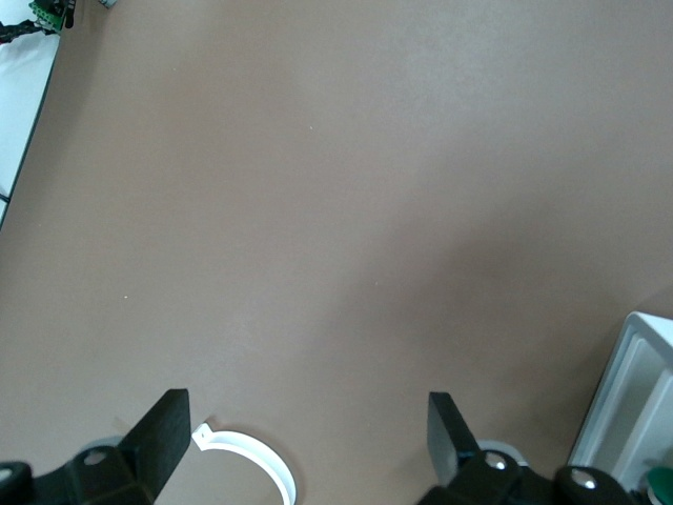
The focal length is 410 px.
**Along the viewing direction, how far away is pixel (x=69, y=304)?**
About 55.0 cm from the camera.

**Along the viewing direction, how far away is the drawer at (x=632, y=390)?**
About 33.3 cm from the camera.

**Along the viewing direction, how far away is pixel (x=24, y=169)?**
About 50.2 cm from the camera.

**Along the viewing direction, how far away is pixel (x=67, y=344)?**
About 57.4 cm from the camera.

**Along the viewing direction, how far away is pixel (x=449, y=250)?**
About 38.8 cm from the camera.

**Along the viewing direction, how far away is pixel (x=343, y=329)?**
About 44.4 cm from the camera.

